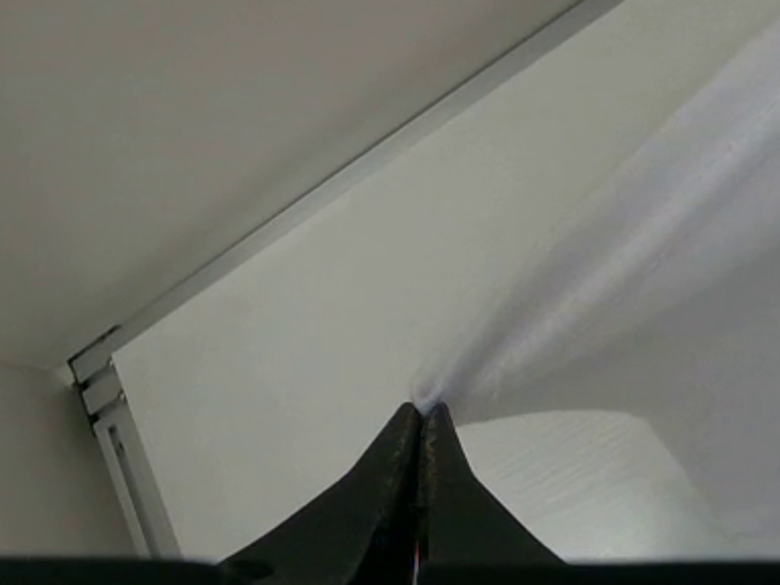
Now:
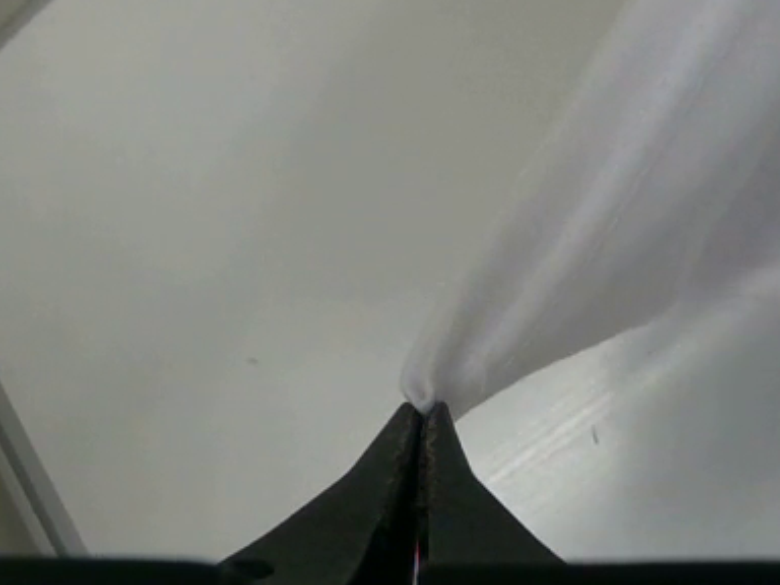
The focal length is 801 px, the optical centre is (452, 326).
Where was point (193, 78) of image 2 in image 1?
[404, 325]
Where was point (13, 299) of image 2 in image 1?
[212, 503]
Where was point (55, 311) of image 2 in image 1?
[251, 522]
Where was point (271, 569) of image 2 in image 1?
on the gripper
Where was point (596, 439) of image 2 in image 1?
out of view
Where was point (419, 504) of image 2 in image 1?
on the gripper
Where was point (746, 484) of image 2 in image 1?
out of view
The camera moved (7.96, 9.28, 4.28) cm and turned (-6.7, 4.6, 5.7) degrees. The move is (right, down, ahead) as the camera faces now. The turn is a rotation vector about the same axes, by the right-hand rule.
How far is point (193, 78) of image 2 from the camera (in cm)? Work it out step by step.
In image 1: (404, 325)
Lens distortion: small
Corrected for the turn = (404, 325) rotated by (6.7, -4.6, -5.7) degrees = (334, 239)
Shift in y = 239 - 78 = 161 px
Pixels from centre = 239 - 326 = -87 px
Depth = (focal length × move down - pixels from centre × move ahead) / shift = (801 × 9.28 - (-87) × 4.28) / 161 = (7433.28 - (-372.36)) / 161 = 7805.64 / 161 = 48.5 cm
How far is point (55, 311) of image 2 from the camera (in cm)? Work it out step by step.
In image 1: (251, 522)
Lens distortion: small
Corrected for the turn = (251, 522) rotated by (6.7, -4.6, -5.7) degrees = (203, 450)
Shift in x = 203 - 55 = 148 px
Pixels from centre = 203 - 452 = -249 px
Depth = (focal length × move right - pixels from centre × move ahead) / shift = (801 × 7.96 - (-249) × 4.28) / 148 = (6375.96 - (-1065.72)) / 148 = 7441.68 / 148 = 50.3 cm
